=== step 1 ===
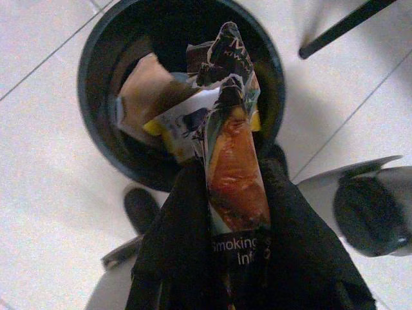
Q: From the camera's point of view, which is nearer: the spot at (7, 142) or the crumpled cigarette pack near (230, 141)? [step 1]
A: crumpled cigarette pack near (230, 141)
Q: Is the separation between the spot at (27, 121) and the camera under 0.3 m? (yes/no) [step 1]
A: no
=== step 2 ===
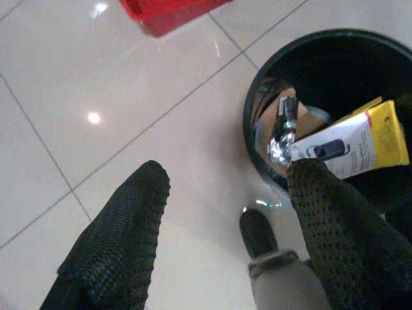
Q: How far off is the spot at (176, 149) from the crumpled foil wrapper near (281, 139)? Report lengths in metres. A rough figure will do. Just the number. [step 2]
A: 0.25
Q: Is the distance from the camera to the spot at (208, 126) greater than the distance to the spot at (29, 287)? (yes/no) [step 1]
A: no
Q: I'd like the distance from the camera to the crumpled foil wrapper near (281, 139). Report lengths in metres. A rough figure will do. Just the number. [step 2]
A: 0.50
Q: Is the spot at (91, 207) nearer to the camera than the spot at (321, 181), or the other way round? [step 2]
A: spot at (321, 181)
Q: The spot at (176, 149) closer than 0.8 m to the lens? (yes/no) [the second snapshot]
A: yes
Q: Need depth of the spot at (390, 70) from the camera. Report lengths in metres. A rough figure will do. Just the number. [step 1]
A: 0.62
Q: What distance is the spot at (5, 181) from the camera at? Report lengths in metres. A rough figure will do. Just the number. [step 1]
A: 0.53
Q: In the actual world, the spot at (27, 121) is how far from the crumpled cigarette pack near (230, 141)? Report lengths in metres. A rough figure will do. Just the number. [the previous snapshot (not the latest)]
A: 0.59
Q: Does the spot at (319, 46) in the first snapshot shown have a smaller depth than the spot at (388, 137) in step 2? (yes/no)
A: no
